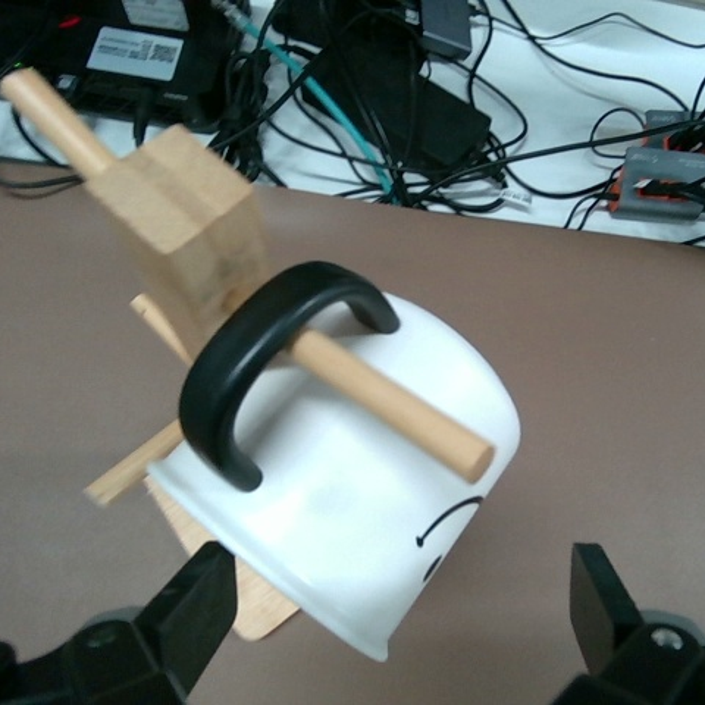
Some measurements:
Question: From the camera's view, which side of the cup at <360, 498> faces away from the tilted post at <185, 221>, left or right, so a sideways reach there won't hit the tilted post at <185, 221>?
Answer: right

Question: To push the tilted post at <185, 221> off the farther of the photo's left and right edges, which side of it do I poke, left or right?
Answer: left

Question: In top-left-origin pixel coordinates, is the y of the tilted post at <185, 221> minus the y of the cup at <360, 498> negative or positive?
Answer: negative

